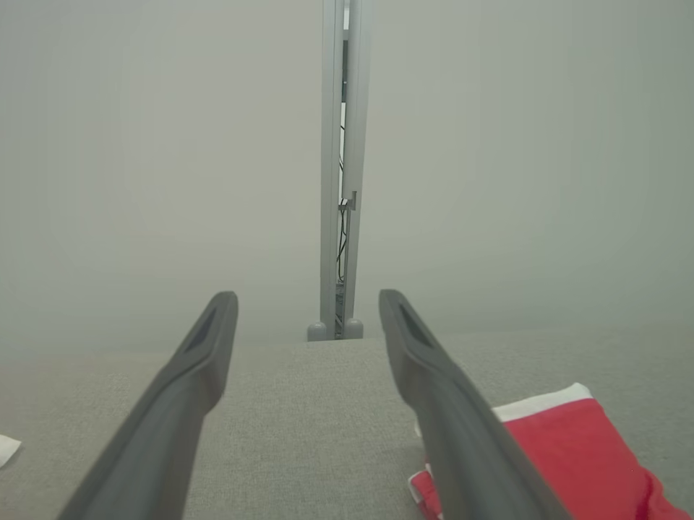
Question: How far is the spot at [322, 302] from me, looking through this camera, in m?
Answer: About 0.706 m.

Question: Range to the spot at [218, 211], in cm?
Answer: About 60.9 cm.

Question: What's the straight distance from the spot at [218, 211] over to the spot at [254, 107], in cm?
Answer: About 18.2 cm.

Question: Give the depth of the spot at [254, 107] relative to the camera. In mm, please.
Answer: About 566 mm.

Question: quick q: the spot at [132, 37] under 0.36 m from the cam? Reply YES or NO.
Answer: NO.

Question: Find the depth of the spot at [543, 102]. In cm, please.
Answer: About 64.4 cm.

